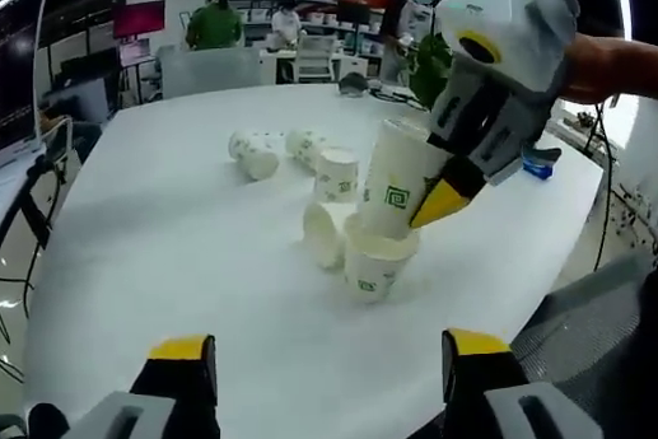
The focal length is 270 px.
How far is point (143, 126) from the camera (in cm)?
65.6
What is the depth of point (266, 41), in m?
3.89
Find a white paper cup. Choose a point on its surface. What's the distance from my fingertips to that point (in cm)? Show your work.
Where the fingertips would meet: at (320, 315), depth ≈ 12.4 cm
White paper cup: at (405, 163), depth ≈ 18.3 cm
Forward = object depth − fingertip depth = 18.3 − 12.4 = 5.9 cm
Right of the fingertips ≈ 5.9 cm
Down from the fingertips ≈ -8.4 cm
Distance = √(forward² + right² + down²) = √(5.9² + 5.9² + (-8.4)²) = 11.8 cm
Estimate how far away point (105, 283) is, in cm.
24.5
